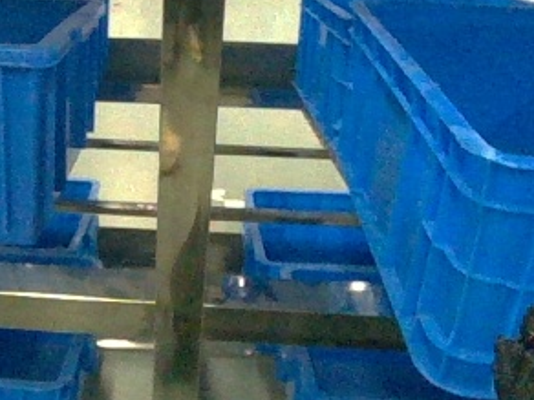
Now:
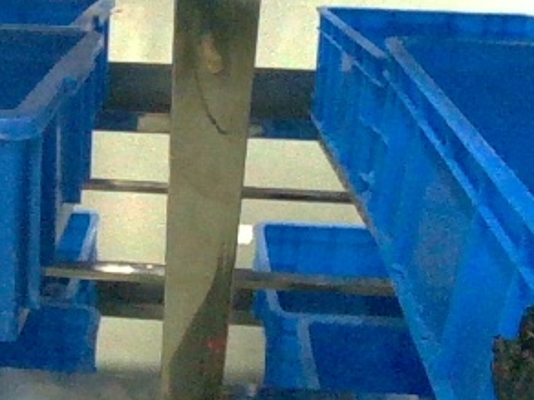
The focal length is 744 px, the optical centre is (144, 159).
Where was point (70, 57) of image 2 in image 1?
[78, 14]
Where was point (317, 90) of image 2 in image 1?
[299, 61]
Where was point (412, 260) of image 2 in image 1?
[369, 181]
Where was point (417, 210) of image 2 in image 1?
[373, 138]
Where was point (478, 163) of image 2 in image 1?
[411, 81]
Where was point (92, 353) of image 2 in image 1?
hidden
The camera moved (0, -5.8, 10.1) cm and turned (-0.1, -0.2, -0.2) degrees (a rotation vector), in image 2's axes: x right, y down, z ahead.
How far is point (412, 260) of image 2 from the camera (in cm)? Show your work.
In image 1: (369, 181)
Lens distortion: small
Without the rotation = (369, 181) rotated by (0.1, 0.2, 0.2) degrees = (372, 181)
Disparity in y = 181 - 260 = -79 px
Pixels from centre = 181 - 159 = 22 px
Depth = (focal length * move down - pixels from centre * move ahead) / disparity = (744 * (-5.8) - 22 * 10.1) / (-79) = (-4315.2 - 222.2) / (-79) = -4537.4 / (-79) = 57.4 cm
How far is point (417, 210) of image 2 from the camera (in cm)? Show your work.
In image 1: (373, 138)
Lens distortion: small
Without the rotation = (373, 138) rotated by (0.1, 0.2, 0.2) degrees = (376, 137)
Disparity in y = 137 - 210 = -73 px
Pixels from centre = 137 - 159 = -22 px
Depth = (focal length * move down - pixels from centre * move ahead) / disparity = (744 * (-5.8) - (-22) * 10.1) / (-73) = (-4315.2 - (-222.2)) / (-73) = -4093 / (-73) = 56.1 cm
